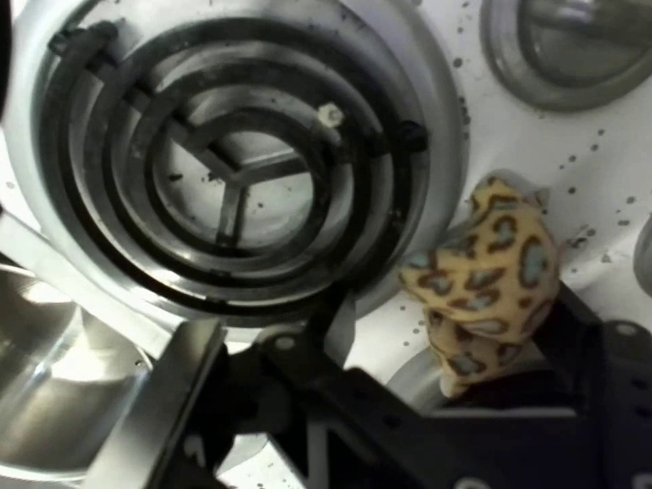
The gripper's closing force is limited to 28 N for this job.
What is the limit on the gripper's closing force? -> 28 N
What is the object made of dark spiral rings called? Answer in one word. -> Burner
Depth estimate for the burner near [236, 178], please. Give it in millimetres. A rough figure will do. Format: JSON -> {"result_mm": 158}
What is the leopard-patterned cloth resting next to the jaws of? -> The black gripper
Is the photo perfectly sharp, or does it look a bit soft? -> The photo looks a bit soft and grainy rather than perfectly sharp.
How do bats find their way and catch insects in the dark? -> Many bats use echolocation, making high-pitched calls and listening for the echoes.
